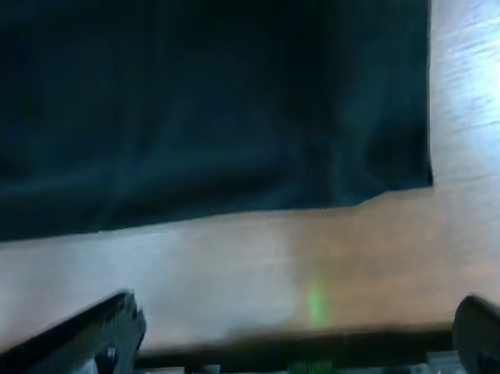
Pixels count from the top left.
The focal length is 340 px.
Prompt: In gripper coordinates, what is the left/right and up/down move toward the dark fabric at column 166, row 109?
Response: Left: 5.1 centimeters, up: 4.4 centimeters

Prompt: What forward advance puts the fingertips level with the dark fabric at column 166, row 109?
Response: 5.8 centimeters

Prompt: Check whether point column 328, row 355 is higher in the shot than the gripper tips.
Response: No

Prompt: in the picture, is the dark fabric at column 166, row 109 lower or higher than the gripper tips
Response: Higher

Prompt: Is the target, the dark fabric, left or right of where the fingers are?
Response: Left

